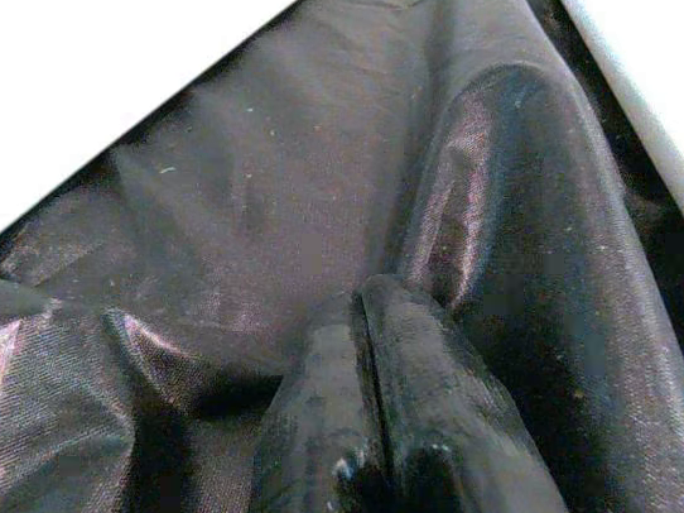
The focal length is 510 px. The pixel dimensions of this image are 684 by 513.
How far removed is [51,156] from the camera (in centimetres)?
11.0

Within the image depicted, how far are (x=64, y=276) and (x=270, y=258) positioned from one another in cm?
4.3

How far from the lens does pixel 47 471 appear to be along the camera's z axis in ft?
0.251

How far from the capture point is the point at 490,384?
64 mm

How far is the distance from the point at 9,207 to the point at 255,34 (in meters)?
0.091

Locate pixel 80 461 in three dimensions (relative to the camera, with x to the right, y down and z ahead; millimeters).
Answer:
(-41, 32, 78)

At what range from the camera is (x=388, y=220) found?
0.113 m

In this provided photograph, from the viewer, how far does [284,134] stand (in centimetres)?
13.5

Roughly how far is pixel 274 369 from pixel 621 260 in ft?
0.200

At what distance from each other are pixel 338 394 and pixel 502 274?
0.150 ft

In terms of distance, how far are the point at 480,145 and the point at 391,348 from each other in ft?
0.173

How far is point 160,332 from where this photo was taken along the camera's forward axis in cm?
9.2

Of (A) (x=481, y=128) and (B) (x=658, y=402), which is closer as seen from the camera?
(B) (x=658, y=402)

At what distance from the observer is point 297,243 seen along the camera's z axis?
11.6 cm

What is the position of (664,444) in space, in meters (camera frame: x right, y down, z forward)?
(0.042, 0.024, 0.068)

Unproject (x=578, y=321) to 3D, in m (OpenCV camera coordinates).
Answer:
(0.036, 0.010, 0.079)

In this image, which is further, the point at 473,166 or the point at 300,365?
the point at 473,166

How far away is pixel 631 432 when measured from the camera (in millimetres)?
69

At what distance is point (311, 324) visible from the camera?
0.083 meters
